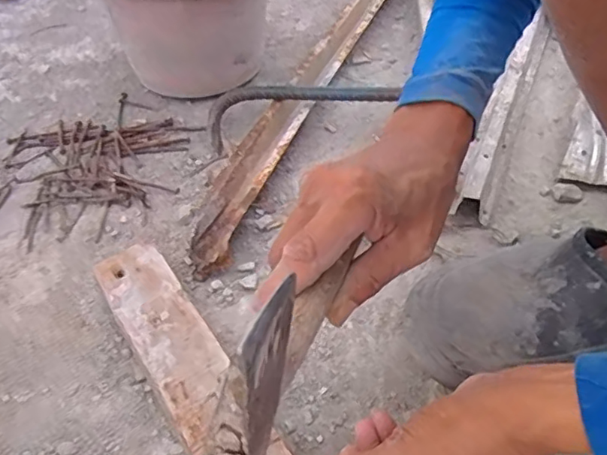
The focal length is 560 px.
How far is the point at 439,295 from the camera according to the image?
0.41 meters

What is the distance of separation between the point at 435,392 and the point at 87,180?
0.40 meters

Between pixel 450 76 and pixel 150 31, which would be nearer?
pixel 450 76

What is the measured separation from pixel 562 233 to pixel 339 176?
29.9 centimetres

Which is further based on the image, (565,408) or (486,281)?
(486,281)

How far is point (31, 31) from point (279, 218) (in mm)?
577

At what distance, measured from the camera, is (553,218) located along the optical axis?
514mm

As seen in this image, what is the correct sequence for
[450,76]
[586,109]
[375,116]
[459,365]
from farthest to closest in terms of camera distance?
[375,116] → [586,109] → [459,365] → [450,76]

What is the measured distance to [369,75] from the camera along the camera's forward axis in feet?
2.32

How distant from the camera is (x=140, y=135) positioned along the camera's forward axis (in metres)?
0.64

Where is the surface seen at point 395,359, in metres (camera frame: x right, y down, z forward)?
(0.071, 0.099, 0.434)

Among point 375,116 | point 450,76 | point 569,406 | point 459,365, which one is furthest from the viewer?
point 375,116

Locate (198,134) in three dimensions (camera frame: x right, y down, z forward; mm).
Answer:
(-117, -106, 635)

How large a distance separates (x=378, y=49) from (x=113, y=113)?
1.176 feet

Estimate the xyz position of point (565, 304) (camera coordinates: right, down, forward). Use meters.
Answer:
(0.181, 0.052, 0.380)

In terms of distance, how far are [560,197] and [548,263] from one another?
15.1 centimetres

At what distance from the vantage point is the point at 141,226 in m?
0.55

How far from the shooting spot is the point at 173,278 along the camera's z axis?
1.500 feet

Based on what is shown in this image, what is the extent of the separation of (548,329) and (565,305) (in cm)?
2.0

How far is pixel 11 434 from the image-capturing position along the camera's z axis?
421 mm

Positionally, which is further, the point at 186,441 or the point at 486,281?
the point at 486,281

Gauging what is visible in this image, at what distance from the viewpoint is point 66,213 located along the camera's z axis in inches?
22.17

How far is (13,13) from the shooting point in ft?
2.95
